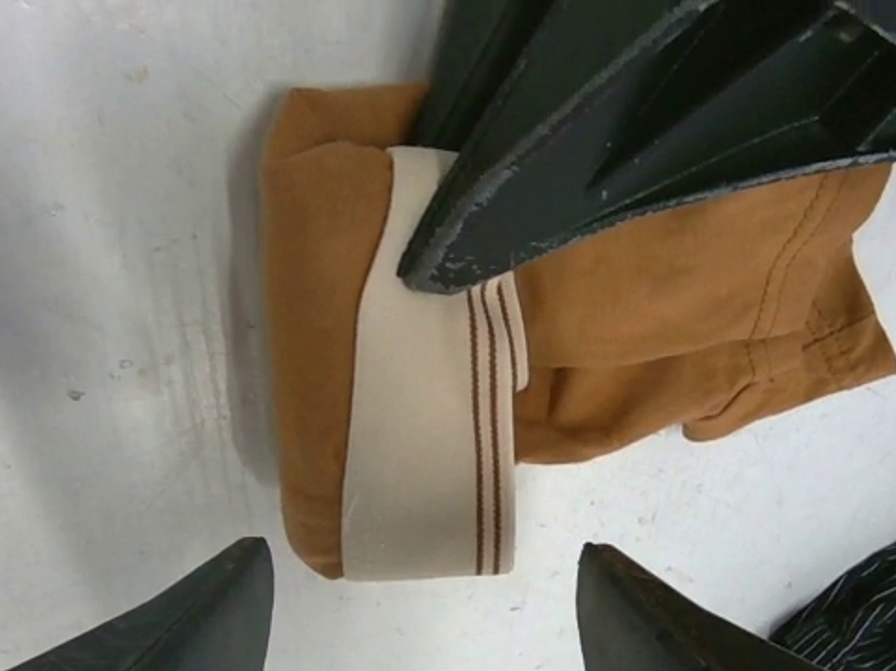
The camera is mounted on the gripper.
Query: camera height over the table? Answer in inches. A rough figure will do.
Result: The camera is 6 inches above the table.
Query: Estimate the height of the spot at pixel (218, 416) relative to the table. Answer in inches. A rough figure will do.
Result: Relative to the table, the height of the spot at pixel (218, 416) is 0 inches.
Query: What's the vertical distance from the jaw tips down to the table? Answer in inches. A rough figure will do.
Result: The tool tip's height over the table is 2 inches.
